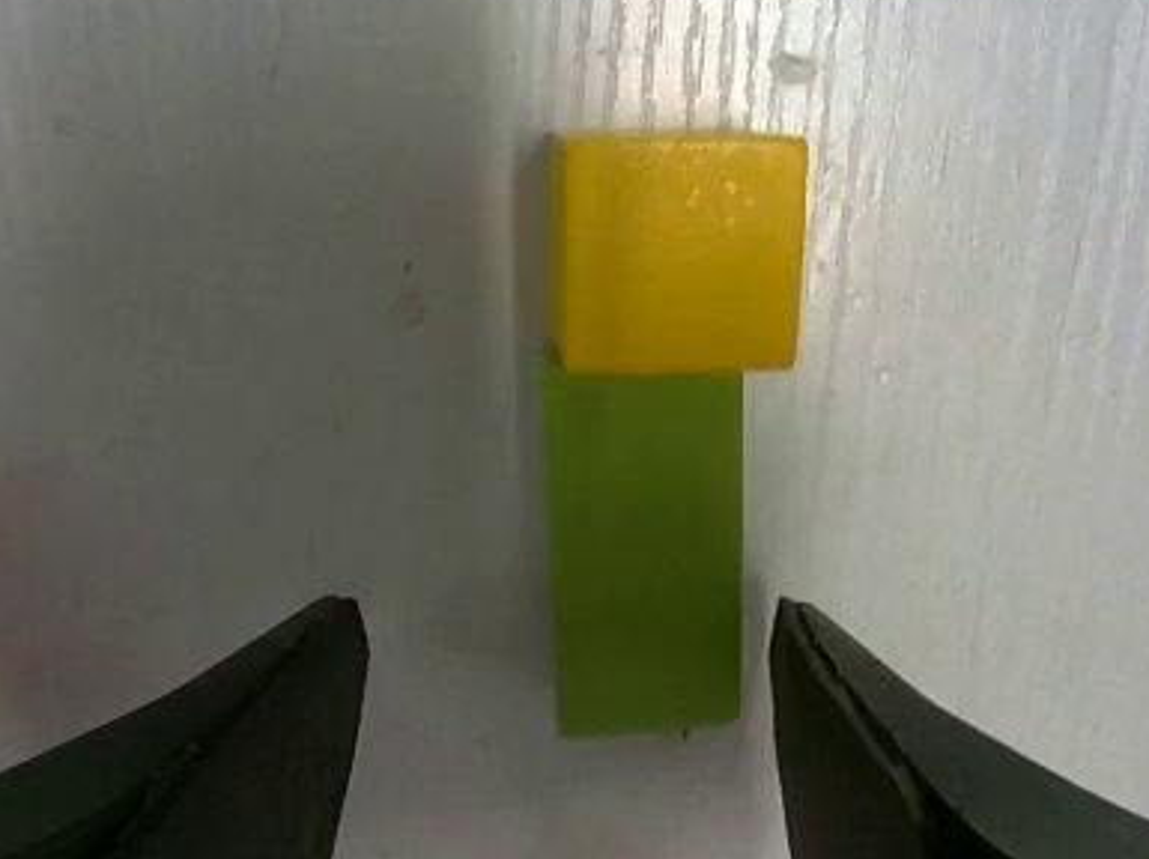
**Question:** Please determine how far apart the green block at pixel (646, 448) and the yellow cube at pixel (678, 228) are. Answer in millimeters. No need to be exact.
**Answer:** About 29 mm.

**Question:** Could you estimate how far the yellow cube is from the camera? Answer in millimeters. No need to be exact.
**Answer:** About 120 mm.

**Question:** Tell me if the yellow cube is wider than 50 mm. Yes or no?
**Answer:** No.

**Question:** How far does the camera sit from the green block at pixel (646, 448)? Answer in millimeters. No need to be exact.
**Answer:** About 139 mm.

